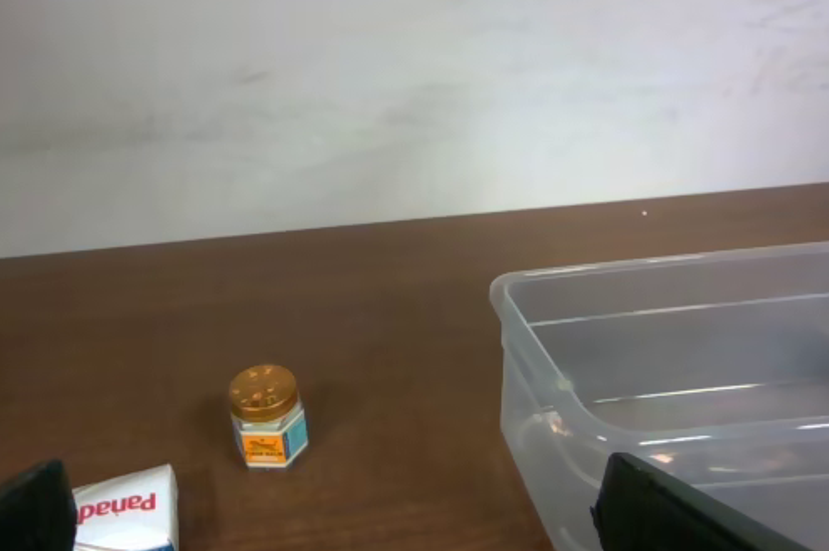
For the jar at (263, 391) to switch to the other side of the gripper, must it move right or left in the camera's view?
right

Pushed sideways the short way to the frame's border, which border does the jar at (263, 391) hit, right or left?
left

